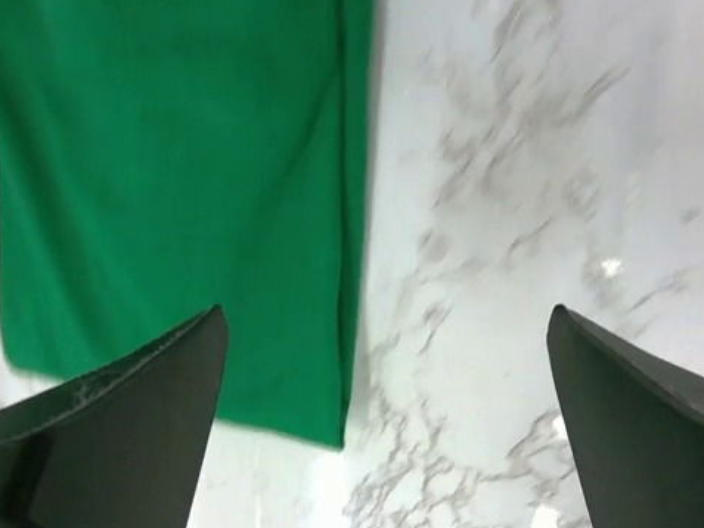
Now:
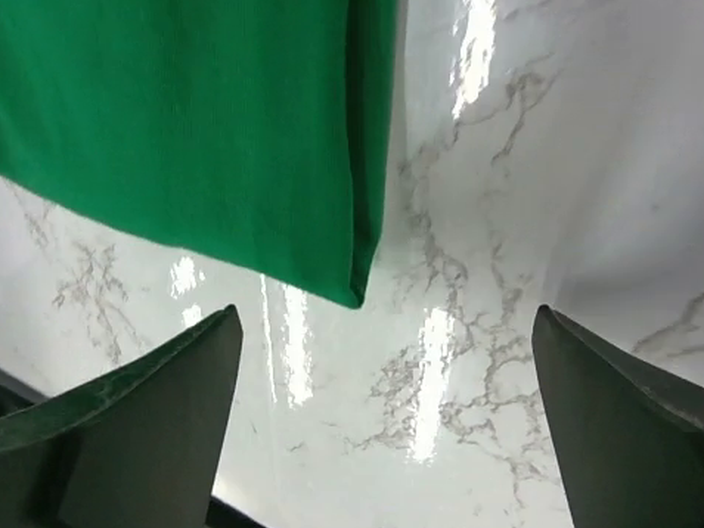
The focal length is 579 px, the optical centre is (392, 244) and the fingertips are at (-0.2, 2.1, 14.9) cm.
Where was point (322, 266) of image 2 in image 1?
[318, 408]
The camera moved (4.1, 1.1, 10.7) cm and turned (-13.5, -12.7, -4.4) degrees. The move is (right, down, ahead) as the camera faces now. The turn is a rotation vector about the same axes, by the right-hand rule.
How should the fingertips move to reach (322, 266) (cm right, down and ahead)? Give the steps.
In image 1: (318, 408)
Lens distortion: small
Corrected for the turn = (318, 408) rotated by (13.5, 12.7, 4.4) degrees = (441, 266)
Shift in x = 441 - 322 = 119 px
Pixels from centre = 441 - 392 = 49 px
Depth = (focal length × move right - pixels from centre × move ahead) / shift = (579 × 4.1 - 49 × 10.7) / 119 = (2373.9 - 524.3) / 119 = 1849.6 / 119 = 15.5 cm
Right of the camera = (x - centre x) × depth / focal length = (322 - 392) × 15.5 / 579 = -1.9 cm
Down from the camera = (y - centre y) × depth / focal length = (266 - 244) × 15.5 / 579 = 0.6 cm
From the fingertips = (right, down, depth) - fingertips = (-1.9, 0.6, 15.5) - (-0.2, 2.1, 14.9) = (-1.7, -1.5, 0.6) cm
Would the fingertips close on that exact spot? no
